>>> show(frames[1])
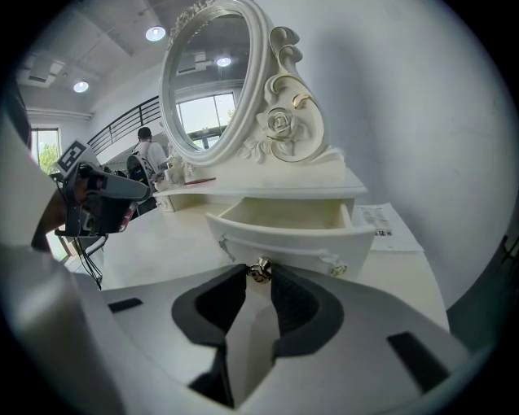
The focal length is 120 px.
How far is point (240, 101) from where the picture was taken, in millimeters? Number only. 222
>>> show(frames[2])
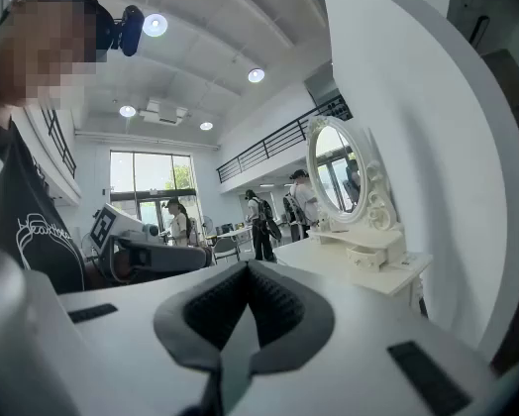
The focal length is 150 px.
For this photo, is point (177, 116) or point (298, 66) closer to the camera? point (298, 66)
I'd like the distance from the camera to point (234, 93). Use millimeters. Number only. 4486
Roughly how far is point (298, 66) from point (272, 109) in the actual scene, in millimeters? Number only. 1799
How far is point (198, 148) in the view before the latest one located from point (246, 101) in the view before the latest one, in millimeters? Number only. 277
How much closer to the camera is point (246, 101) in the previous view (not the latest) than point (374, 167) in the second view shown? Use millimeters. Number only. 351
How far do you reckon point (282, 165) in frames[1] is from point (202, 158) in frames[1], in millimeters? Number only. 268
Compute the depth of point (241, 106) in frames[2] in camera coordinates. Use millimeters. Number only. 5147
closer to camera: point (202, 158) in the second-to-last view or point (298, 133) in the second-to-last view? point (298, 133) in the second-to-last view
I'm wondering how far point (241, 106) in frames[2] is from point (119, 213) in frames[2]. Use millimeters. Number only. 6462
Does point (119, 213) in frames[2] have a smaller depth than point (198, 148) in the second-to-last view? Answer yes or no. Yes.
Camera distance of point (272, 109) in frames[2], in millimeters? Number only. 4837
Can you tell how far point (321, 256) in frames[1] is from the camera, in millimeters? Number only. 93
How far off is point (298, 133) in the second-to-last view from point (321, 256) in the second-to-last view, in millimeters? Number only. 219
